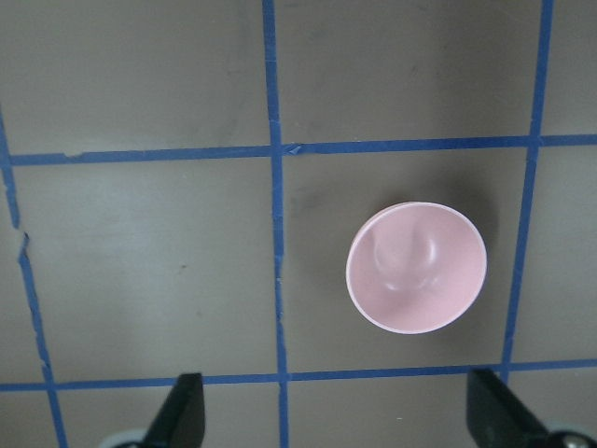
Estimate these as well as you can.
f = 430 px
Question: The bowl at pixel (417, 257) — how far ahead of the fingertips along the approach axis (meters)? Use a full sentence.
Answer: Only counting the approach direction, the bowl at pixel (417, 257) is forward of the fingertip plane by 0.264 meters.

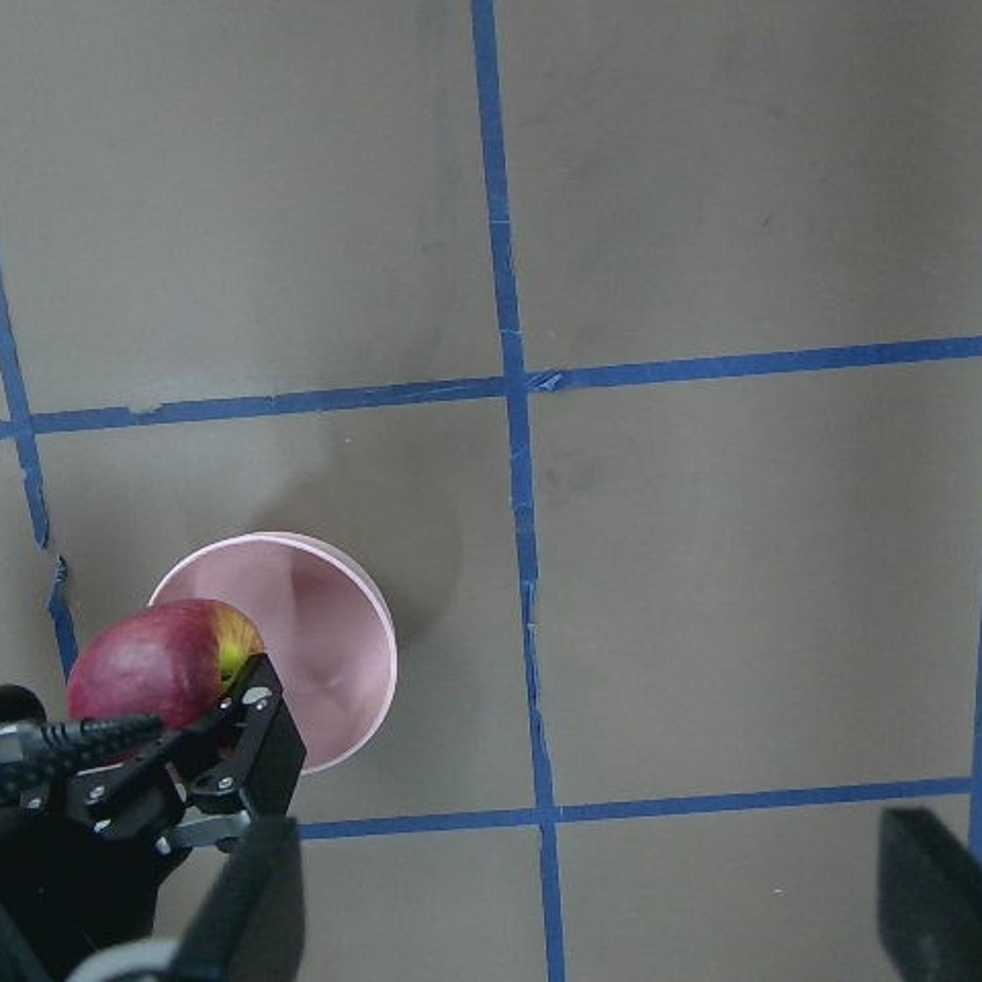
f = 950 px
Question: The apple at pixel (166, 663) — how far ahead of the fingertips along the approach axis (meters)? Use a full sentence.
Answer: Only counting the approach direction, the apple at pixel (166, 663) is forward of the fingertip plane by 0.183 meters.

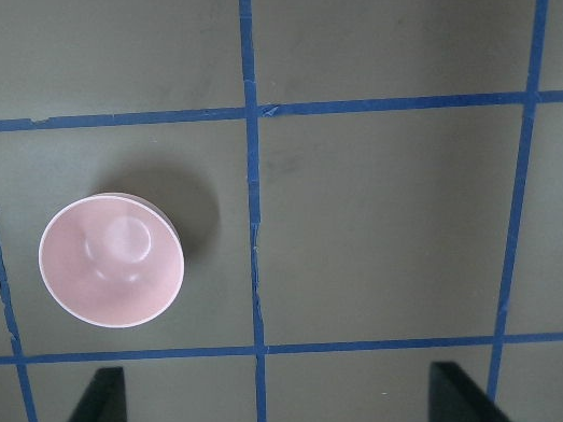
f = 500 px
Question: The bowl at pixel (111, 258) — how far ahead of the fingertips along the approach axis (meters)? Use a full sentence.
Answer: Only counting the approach direction, the bowl at pixel (111, 258) is forward of the fingertip plane by 0.303 meters.

